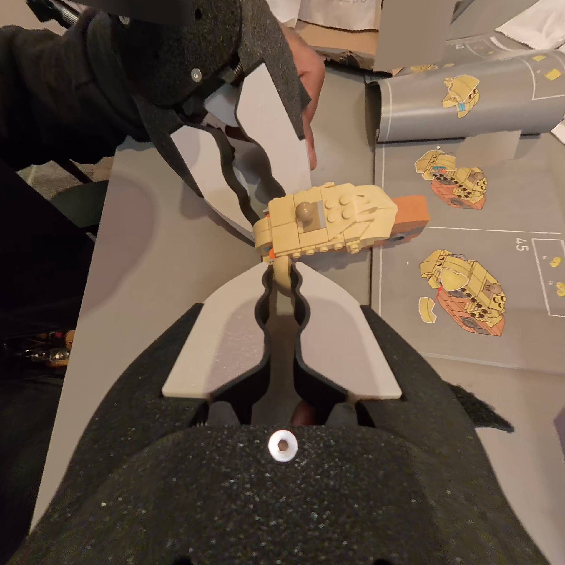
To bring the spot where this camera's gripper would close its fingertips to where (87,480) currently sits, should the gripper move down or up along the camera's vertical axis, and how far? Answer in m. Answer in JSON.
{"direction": "down", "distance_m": 0.049}

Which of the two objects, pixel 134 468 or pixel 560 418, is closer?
pixel 134 468

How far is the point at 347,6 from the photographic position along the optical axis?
0.264m

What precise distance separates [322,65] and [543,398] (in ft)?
0.809

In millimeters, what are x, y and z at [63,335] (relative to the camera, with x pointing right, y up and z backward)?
(-214, -52, -231)

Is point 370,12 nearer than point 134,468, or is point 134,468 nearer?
point 134,468

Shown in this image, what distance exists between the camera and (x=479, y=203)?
0.179m

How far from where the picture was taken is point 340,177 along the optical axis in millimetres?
211

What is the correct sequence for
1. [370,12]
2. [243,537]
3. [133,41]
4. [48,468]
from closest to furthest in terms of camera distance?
[243,537] < [133,41] < [48,468] < [370,12]

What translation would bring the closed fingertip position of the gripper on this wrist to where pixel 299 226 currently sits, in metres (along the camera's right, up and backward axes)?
(0.010, 0.022, 0.008)

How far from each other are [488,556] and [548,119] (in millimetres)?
268

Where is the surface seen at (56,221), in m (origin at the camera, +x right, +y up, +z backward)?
(-0.246, 0.067, -0.259)

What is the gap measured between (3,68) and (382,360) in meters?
0.395

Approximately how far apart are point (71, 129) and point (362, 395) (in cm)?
36.8

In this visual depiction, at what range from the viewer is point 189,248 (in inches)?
8.19

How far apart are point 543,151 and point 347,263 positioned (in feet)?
0.589

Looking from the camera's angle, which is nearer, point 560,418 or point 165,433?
point 165,433

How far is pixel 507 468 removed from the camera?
0.126 metres

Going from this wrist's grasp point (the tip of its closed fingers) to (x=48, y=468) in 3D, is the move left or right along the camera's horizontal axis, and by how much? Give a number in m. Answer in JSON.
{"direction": "left", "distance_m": 0.158}

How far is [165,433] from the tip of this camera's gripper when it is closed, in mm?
103

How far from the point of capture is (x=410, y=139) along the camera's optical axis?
20.4cm

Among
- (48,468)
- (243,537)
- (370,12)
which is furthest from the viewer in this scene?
(370,12)

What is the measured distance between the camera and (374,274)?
17.3 cm

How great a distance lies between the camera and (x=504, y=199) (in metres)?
0.177

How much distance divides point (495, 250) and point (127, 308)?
28.2 centimetres

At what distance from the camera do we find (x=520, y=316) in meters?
0.149

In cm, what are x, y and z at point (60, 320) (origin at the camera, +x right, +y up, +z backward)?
(-21.4, -3.6, -22.9)
